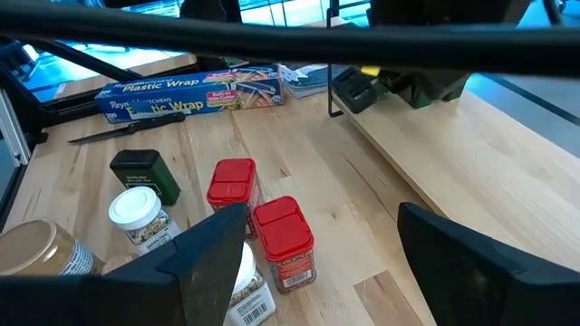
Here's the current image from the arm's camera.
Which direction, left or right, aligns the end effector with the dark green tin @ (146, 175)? Left.
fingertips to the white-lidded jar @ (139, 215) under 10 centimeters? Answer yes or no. No.
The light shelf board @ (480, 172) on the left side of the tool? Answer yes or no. No.
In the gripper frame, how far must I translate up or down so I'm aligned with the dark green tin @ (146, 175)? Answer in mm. Down 85 millimeters.
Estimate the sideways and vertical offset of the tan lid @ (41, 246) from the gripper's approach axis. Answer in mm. Left 230 millimeters and down 98 millimeters.
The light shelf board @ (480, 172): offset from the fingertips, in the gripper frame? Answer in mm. Right 213 millimeters, down 77 millimeters and forward 233 millimeters.
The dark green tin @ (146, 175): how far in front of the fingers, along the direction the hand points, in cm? Around 24 centimeters.
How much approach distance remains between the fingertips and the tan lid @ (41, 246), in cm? Around 11 centimeters.
